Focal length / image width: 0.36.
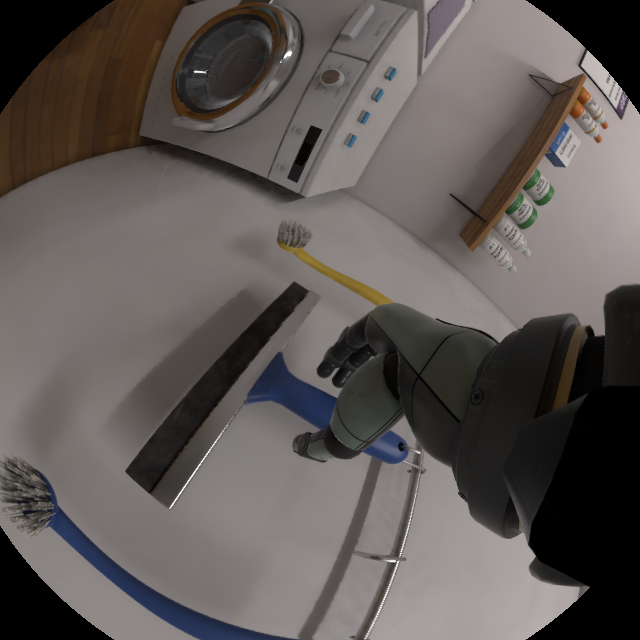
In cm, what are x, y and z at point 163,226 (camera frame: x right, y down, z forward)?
(-28.1, -16.8, 32.1)

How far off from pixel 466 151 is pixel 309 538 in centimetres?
123.7

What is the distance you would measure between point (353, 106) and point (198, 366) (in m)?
0.561

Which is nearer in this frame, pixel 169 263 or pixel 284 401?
pixel 284 401

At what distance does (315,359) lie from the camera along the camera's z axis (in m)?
0.286

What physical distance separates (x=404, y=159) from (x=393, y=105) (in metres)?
0.289

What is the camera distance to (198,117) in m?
0.392

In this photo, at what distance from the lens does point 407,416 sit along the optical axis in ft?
0.233

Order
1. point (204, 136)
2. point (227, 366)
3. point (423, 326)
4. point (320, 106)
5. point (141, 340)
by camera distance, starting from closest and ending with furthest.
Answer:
point (423, 326) → point (227, 366) → point (141, 340) → point (320, 106) → point (204, 136)

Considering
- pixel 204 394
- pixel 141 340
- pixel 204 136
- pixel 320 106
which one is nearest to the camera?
pixel 204 394

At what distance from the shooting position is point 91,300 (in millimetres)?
184

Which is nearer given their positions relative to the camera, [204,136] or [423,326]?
[423,326]

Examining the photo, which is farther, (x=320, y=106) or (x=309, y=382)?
(x=320, y=106)

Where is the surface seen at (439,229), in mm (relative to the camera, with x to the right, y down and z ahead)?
(560, -424, 917)

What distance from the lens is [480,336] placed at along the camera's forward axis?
0.064 meters

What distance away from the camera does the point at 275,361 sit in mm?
182

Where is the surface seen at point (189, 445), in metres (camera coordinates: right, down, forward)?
(-0.082, 0.079, 0.113)

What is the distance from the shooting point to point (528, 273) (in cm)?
81.7

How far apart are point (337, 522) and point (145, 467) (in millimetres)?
179

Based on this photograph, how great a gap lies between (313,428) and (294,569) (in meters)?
0.154

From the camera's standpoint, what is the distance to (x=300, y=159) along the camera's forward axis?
0.449 metres

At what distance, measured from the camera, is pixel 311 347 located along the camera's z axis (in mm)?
296

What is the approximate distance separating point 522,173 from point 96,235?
1.221 metres
